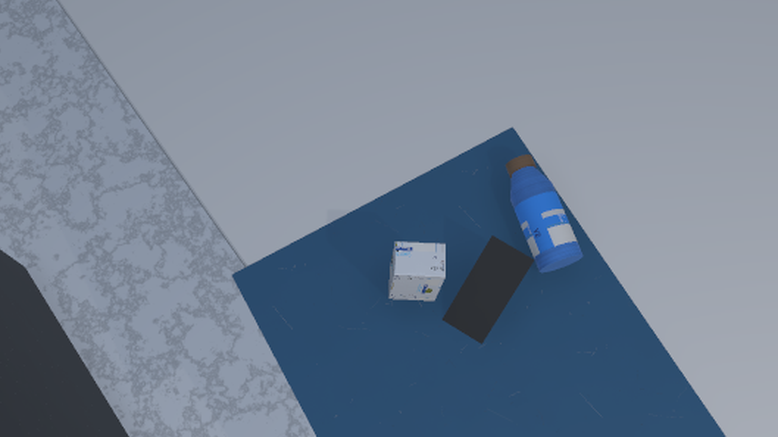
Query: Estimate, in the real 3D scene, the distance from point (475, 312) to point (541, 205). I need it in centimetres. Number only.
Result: 13
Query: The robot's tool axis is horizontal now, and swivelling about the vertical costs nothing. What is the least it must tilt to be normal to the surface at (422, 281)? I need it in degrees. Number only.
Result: 1
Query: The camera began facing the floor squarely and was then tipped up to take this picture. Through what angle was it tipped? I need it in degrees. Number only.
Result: 19
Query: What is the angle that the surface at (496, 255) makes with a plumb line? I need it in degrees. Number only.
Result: 52
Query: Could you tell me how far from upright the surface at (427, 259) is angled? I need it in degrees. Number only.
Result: 90
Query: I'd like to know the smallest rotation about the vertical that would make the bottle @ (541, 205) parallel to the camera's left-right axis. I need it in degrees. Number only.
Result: 72
